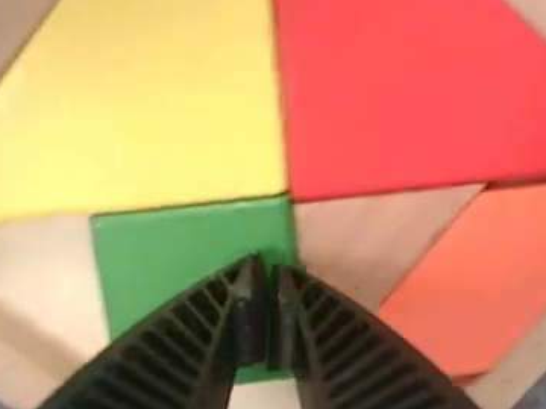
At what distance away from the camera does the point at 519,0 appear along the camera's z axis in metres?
0.109

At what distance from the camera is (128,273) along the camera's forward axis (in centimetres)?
12.5

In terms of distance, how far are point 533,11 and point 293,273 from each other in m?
0.058

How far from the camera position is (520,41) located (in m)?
0.111

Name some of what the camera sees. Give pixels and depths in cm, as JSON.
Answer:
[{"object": "green square", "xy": [178, 259], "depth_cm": 12.4}]

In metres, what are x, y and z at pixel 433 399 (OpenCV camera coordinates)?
(0.021, 0.025, 0.091)

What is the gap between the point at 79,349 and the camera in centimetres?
13.3

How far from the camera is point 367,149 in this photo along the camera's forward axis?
116 mm

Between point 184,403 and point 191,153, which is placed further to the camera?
point 191,153

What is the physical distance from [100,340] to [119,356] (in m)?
0.038

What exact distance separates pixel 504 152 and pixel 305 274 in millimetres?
40

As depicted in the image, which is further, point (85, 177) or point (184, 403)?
point (85, 177)

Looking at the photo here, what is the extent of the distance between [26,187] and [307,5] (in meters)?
0.057

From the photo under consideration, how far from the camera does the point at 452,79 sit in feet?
0.369

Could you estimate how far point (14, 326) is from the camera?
0.428 ft

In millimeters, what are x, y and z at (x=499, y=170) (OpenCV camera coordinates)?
(39, -6, 117)

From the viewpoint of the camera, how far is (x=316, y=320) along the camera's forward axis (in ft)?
0.355
